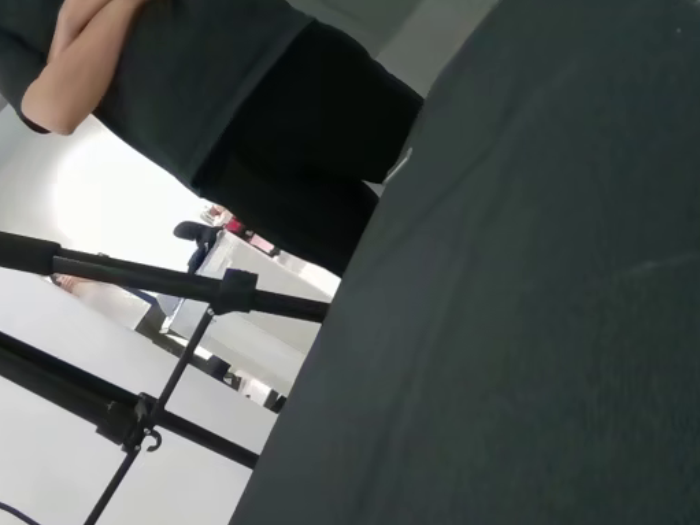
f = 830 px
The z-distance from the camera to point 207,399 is 97 inches.
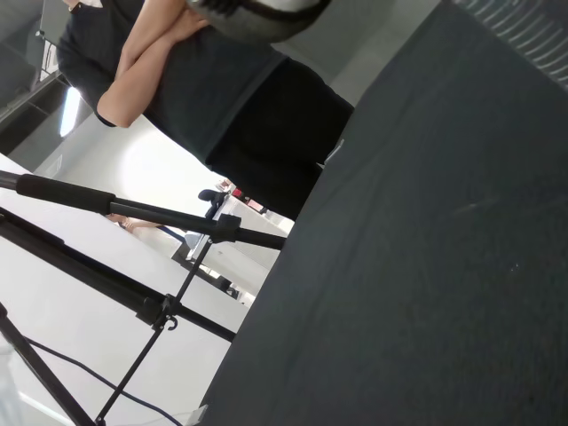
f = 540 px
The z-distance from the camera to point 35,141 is 273 inches.
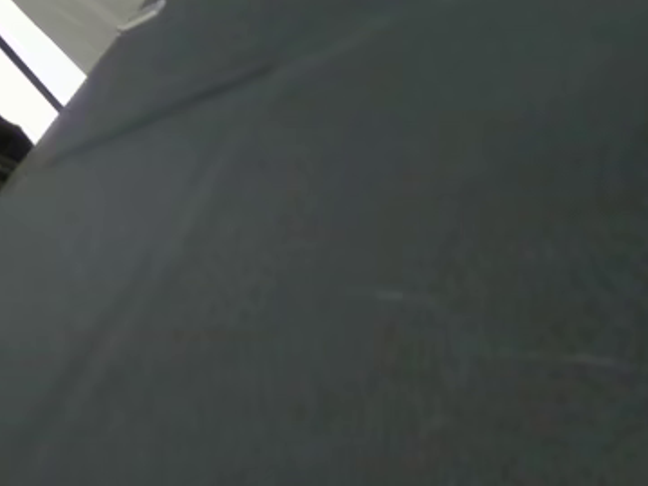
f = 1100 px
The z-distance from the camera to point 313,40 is 24 inches.
